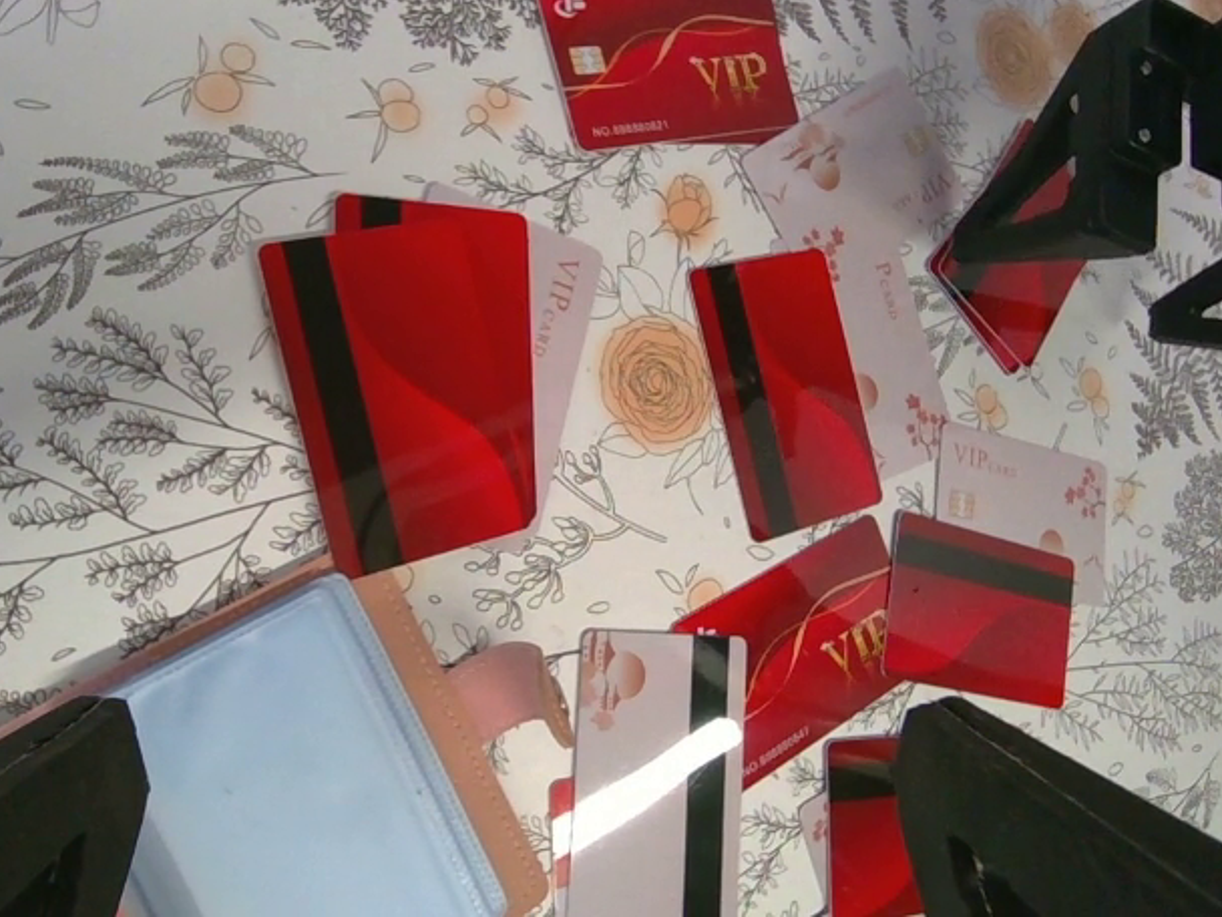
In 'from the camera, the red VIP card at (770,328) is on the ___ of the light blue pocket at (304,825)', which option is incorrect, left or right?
left
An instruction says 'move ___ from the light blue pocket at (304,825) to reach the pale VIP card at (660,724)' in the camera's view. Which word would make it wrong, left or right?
left
